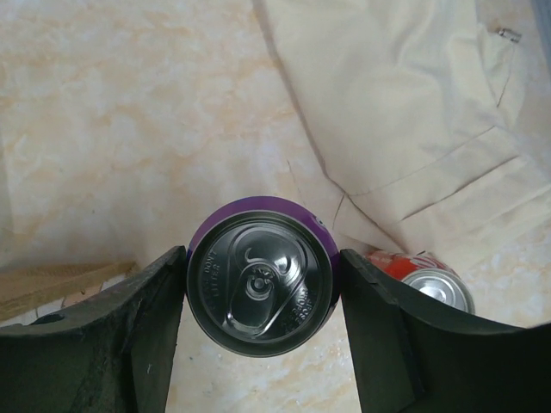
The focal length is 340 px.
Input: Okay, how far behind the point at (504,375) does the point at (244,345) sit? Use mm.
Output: Approximately 77 mm.
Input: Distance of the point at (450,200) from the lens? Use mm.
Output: Approximately 285 mm.
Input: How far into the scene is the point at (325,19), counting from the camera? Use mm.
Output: Approximately 293 mm.
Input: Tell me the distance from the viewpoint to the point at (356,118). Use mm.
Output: Approximately 286 mm.
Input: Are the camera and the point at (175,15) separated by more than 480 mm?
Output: No.
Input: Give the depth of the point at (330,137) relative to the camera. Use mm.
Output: Approximately 298 mm.
